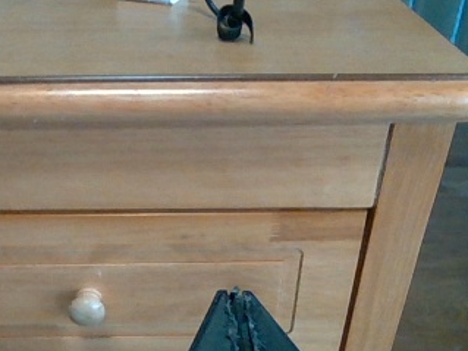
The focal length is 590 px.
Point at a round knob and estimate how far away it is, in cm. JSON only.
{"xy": [88, 310], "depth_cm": 39.2}
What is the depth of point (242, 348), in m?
0.082
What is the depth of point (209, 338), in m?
0.084
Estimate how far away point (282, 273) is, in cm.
40.0
